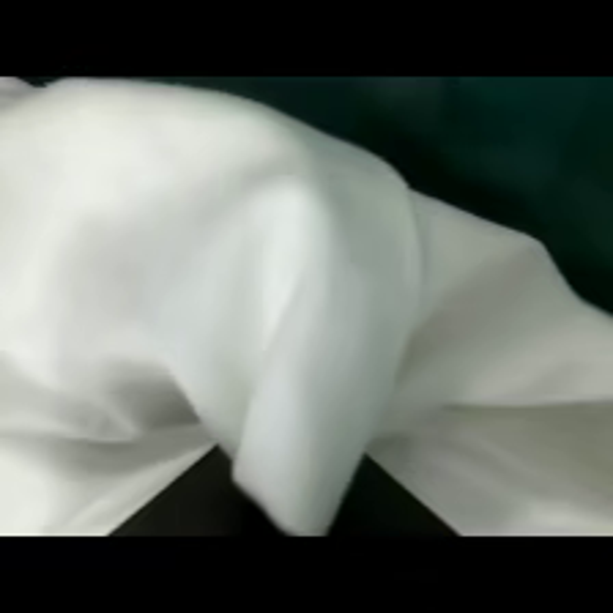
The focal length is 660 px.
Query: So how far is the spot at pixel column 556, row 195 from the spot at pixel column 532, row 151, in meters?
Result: about 0.014 m
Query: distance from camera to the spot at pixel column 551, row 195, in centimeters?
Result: about 17.0 cm
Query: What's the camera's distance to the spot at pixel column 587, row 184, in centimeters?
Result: about 16.6 cm
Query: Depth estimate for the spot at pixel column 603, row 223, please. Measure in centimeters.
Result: about 17.1 cm
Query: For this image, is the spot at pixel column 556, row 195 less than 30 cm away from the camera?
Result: yes
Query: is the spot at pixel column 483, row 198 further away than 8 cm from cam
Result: yes
